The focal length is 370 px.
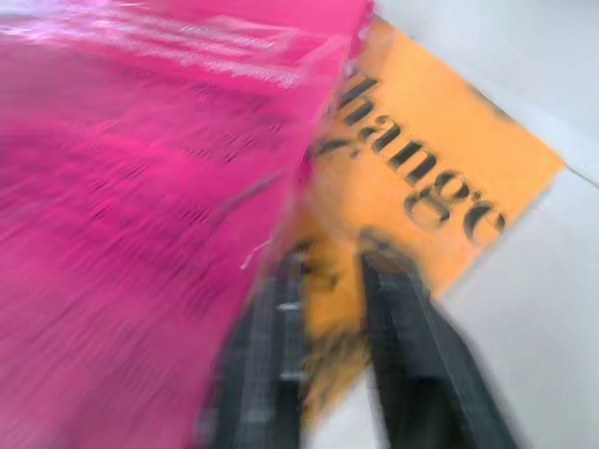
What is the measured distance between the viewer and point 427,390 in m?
0.060

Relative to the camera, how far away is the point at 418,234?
12.7 cm

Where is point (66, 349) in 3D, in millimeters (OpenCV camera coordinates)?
(-55, 30, 89)

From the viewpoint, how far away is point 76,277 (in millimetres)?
100

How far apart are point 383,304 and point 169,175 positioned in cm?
8.0

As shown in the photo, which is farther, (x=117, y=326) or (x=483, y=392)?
(x=117, y=326)

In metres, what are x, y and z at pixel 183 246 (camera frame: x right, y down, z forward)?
(-0.031, 0.006, 0.104)

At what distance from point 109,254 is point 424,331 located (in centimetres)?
8.5

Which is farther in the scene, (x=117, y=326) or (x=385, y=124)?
(x=385, y=124)

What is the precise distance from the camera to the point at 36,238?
0.107 m

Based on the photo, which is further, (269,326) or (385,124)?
(385,124)

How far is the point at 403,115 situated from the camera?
15.4cm

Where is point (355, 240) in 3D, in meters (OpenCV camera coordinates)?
(0.019, 0.005, 0.115)

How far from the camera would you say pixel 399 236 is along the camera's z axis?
0.416 ft

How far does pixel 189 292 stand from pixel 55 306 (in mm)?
36

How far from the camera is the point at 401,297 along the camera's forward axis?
2.87 inches

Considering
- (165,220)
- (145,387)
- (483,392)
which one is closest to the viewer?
(483,392)

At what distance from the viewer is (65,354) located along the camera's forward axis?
88 millimetres

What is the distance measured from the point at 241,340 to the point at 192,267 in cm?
4.0

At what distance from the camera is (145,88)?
141 millimetres

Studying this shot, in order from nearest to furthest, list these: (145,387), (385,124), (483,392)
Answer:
1. (483,392)
2. (145,387)
3. (385,124)

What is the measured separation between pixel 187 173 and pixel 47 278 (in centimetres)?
4.9
